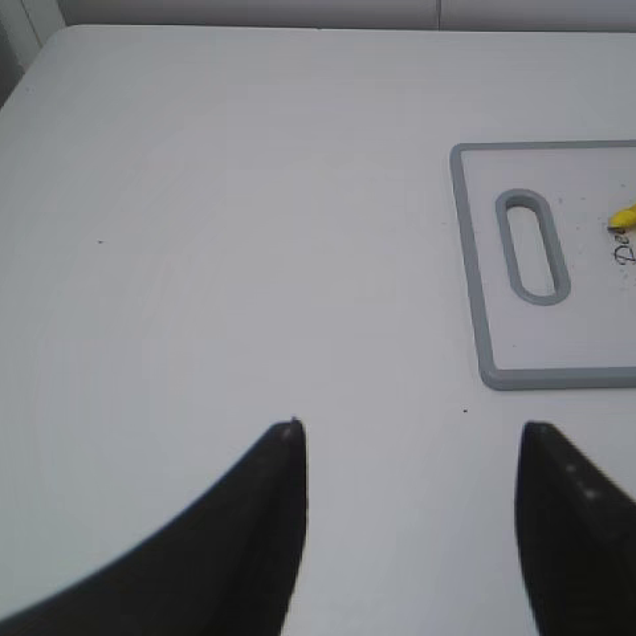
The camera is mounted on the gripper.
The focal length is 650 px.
The approach-axis offset between the TCP and the board located at x=475, y=265 is 0.328 m.
Centering the tool tip on the board located at x=475, y=265 calls for a sideways translation of 0.048 m to the right.
